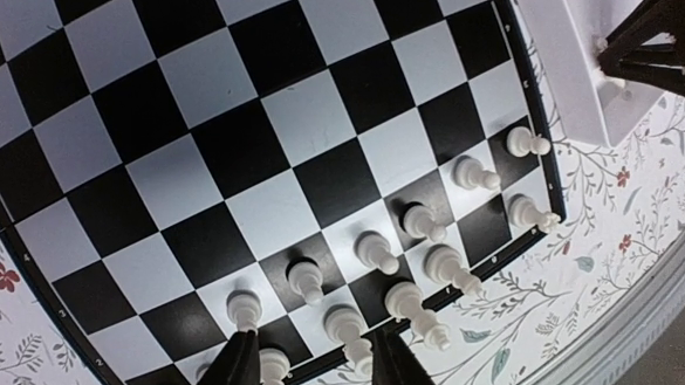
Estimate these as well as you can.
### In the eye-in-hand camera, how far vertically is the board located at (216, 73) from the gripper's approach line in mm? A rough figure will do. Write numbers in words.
up forty-seven millimetres

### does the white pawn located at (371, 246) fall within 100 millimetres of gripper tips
yes

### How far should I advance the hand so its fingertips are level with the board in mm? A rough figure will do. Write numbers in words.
ninety millimetres

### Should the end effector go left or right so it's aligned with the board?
left

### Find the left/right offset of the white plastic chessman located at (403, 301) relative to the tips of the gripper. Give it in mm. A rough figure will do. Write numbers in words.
right forty-one millimetres

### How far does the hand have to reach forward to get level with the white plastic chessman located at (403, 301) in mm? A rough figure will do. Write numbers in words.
sixty-seven millimetres

